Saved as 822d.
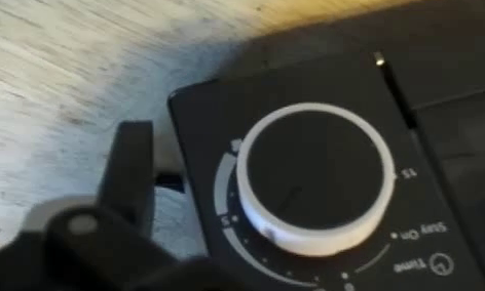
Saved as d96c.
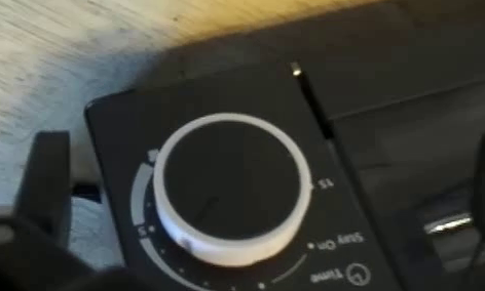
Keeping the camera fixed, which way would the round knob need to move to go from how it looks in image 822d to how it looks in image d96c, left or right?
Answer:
left
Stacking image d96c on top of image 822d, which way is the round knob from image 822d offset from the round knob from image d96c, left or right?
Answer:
right
